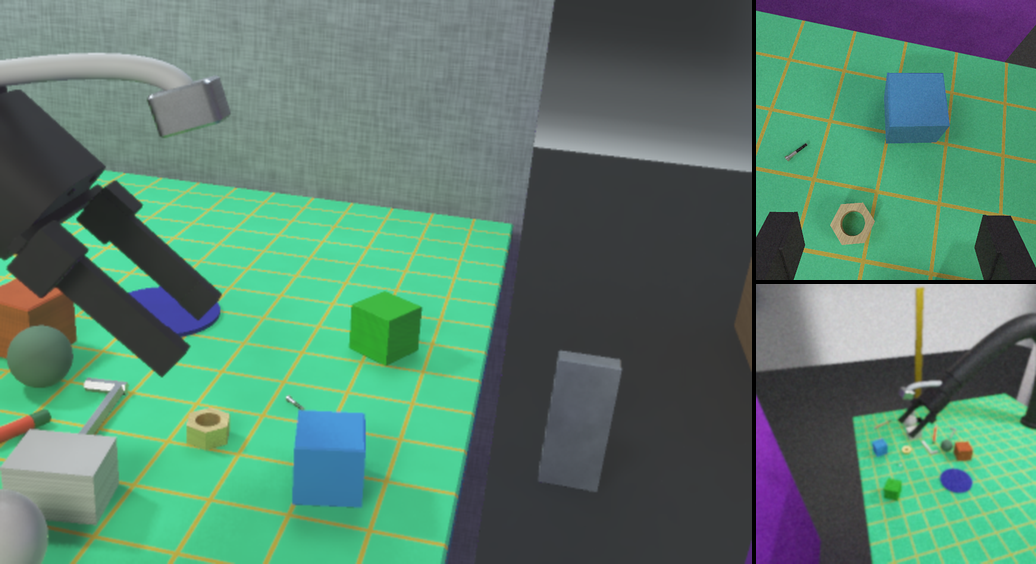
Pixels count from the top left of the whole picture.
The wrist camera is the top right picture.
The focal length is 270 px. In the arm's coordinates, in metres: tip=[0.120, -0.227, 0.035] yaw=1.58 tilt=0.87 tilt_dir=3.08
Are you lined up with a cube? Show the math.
Cube: pixel (915, 108)
Spot straight below the gripper: (881, 228)
Error right in the image ~ 0.020 m
Error up in the image ~ 0.076 m
Image right, in the arm's axes = (cos(yaw), sin(yaw)) = (cos(1.58), sin(1.58)) = (-0.009, 1.000)
Image up, in the arm's axes = (-sin(yaw), cos(yaw)) = (-1.000, -0.009)
Move = error right * image right + error up * image up = 0.020 * (-0.009, 1.000) + 0.076 * (-1.000, -0.009) = (-0.076, 0.019) m
Target = tip + move = (0.120, -0.227) + (-0.076, 0.019) = (0.044, -0.208) m
Length of the move = sqrt((-0.076)**2 + 0.019**2) = 0.078 m
Lined up (within 0.02 m)? 0.078 >= 0.02, so no
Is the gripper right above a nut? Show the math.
Nut: pixel (838, 224)
Spot straight below the gripper: (881, 228)
Error right in the image ~ -0.029 m
Error up in the image ~ 0.002 m
Image right, in the arm's axes = (cos(yaw), sin(yaw)) = (cos(1.58), sin(1.58)) = (-0.009, 1.000)
Image up, in the arm's axes = (-sin(yaw), cos(yaw)) = (-1.000, -0.009)
Move = error right * image right + error up * image up = -0.029 * (-0.009, 1.000) + 0.002 * (-1.000, -0.009) = (-0.002, -0.029) m
Target = tip + move = (0.120, -0.227) + (-0.002, -0.029) = (0.118, -0.256) m
Length of the move = sqrt((-0.002)**2 + (-0.029)**2) = 0.029 m
Lined up (within 0.02 m)? 0.029 >= 0.02, so no
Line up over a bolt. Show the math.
Bolt: pixel (795, 152)
Spot straight below the gripper: (881, 228)
Error right in the image ~ -0.067 m
Error up in the image ~ 0.052 m
Image right, in the arm's axes = (cos(yaw), sin(yaw)) = (cos(1.58), sin(1.58)) = (-0.009, 1.000)
Image up, in the arm's axes = (-sin(yaw), cos(yaw)) = (-1.000, -0.009)
Move = error right * image right + error up * image up = -0.067 * (-0.009, 1.000) + 0.052 * (-1.000, -0.009) = (-0.051, -0.067) m
Target = tip + move = (0.120, -0.227) + (-0.051, -0.067) = (0.069, -0.294) m
Length of the move = sqrt((-0.051)**2 + (-0.067)**2) = 0.084 m
Already lined up (within 0.02 m)? 0.084 >= 0.02, so no
